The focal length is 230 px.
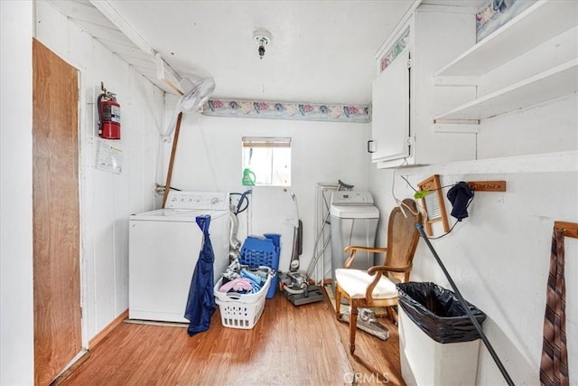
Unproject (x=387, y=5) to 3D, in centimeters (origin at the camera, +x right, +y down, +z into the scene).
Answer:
(56, -106, 133)

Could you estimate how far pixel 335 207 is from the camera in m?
2.51

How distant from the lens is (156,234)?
200cm

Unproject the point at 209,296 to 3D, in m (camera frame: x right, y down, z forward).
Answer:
(-0.67, 0.87, 1.97)

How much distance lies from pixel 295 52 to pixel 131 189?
6.15ft

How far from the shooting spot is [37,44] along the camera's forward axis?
4.07 feet

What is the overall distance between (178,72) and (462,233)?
2.61 meters

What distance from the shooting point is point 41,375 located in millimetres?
1318

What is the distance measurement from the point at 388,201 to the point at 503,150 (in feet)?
4.16

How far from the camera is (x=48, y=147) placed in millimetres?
1337

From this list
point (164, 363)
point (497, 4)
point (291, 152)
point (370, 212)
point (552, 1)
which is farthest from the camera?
point (291, 152)

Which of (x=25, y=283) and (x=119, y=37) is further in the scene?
(x=119, y=37)

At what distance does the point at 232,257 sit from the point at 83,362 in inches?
53.6

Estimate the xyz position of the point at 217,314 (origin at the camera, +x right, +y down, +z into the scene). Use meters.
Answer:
(-0.67, 1.14, 2.20)

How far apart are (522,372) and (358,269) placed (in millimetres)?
1351

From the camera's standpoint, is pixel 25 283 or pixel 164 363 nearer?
pixel 25 283

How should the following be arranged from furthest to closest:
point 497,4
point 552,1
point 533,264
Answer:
point 497,4 → point 533,264 → point 552,1

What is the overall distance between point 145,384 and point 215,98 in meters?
2.66

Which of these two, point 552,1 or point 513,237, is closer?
point 552,1

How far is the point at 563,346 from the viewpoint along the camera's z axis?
2.81 ft

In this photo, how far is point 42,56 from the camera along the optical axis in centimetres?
128

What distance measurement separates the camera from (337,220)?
2.44 metres

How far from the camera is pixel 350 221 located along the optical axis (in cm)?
239
